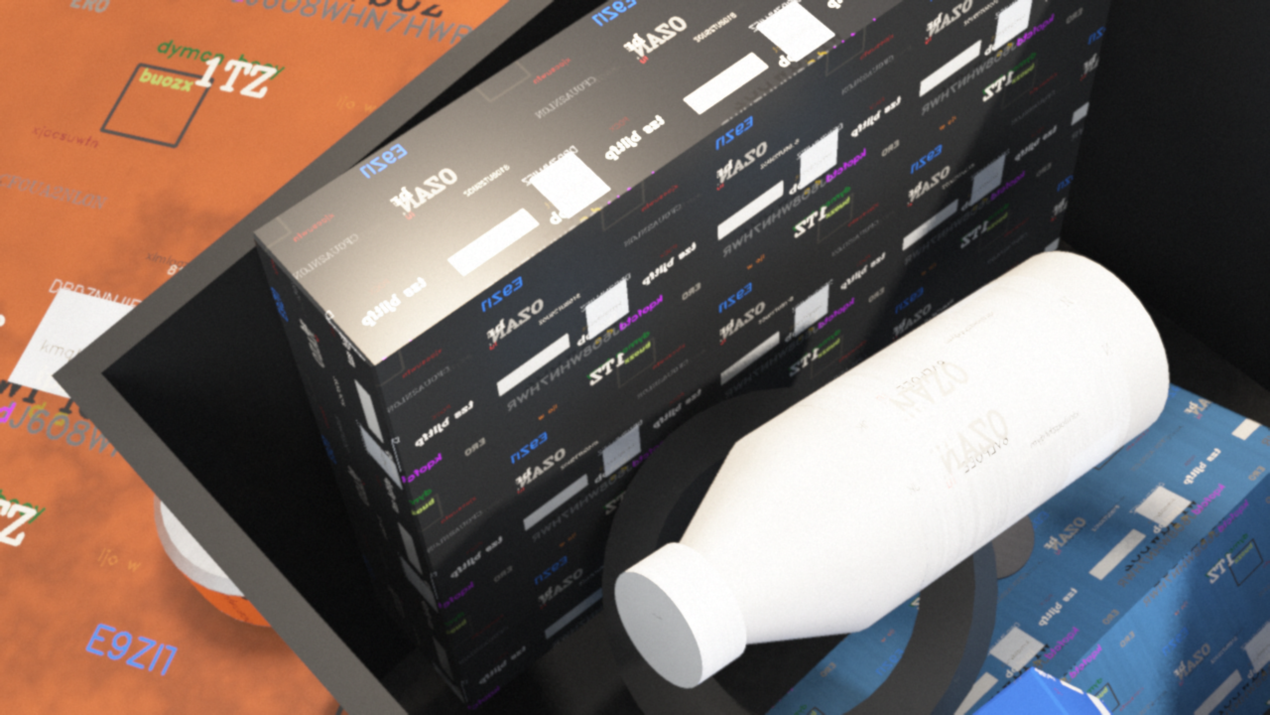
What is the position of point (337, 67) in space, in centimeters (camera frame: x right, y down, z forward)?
(-12.0, -11.7, 83.6)

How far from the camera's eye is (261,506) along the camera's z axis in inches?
23.10

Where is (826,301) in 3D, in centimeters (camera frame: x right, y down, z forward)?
(5.5, -1.6, 58.8)

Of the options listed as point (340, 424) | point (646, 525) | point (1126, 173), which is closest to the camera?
point (340, 424)

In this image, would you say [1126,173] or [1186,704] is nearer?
[1186,704]

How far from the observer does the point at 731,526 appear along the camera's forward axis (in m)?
0.466

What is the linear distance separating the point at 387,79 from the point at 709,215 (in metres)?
0.348

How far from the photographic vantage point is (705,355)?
55.9 centimetres

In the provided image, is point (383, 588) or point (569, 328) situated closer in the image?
point (569, 328)

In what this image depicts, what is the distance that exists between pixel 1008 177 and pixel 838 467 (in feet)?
0.592

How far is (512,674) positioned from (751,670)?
91 millimetres

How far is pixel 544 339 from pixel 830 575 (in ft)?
0.294

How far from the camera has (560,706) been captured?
2.214ft

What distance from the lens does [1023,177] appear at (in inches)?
24.55

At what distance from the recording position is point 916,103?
0.543 metres

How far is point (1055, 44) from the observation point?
1.888 ft

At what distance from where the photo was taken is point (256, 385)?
552 mm
